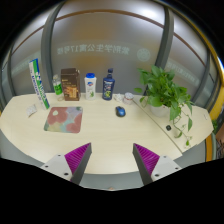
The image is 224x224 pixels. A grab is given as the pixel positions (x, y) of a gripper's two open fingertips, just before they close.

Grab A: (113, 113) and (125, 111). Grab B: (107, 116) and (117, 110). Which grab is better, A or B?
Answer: A

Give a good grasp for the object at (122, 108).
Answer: [[113, 111], [126, 114]]

